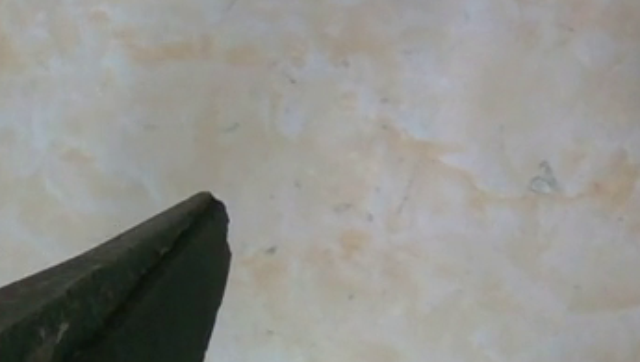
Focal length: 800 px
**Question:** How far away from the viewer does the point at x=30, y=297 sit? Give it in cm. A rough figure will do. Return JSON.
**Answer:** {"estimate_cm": 10}

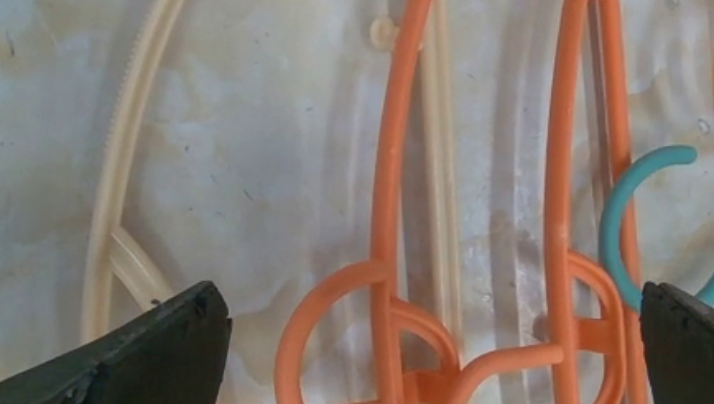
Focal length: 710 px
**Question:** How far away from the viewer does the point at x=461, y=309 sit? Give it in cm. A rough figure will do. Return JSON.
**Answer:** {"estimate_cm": 23}

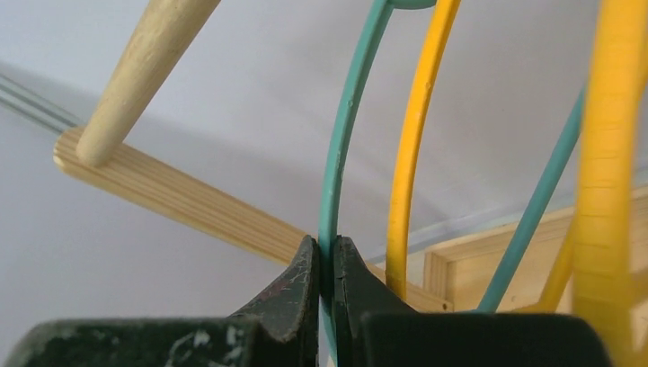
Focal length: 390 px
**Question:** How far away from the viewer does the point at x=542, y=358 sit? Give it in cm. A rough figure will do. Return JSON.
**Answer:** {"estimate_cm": 3}

